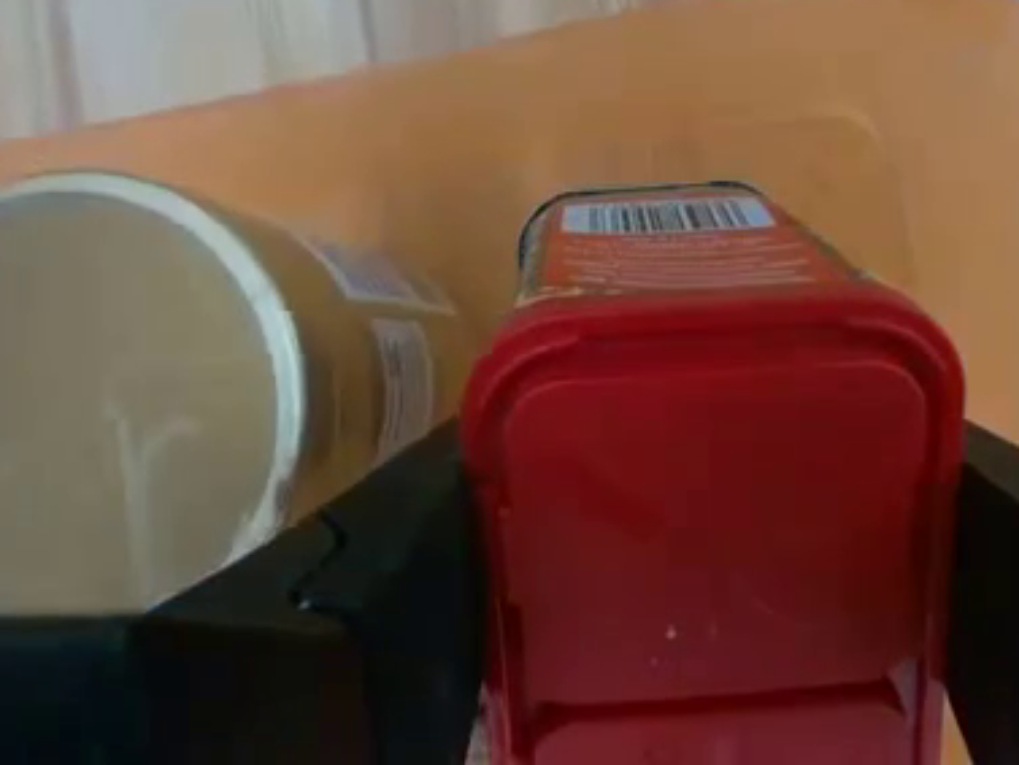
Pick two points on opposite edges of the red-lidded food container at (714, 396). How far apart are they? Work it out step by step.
Actual size ≈ 4.4 cm
Edge pixels: (471, 474), (958, 474)
Size in the image = 958 - 471 = 487 px
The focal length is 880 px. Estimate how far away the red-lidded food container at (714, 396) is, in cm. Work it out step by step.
Distance from the camera = focal length × actual size / size in the image = 880 × 4.4 / 487 = 8.0 cm
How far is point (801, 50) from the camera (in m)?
0.215
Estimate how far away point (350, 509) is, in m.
0.075
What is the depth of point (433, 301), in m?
0.195
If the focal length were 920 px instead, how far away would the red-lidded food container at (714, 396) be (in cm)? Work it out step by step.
Distance from the camera = focal length × actual size / size in the image = 920 × 4.4 / 487 = 8.3 cm
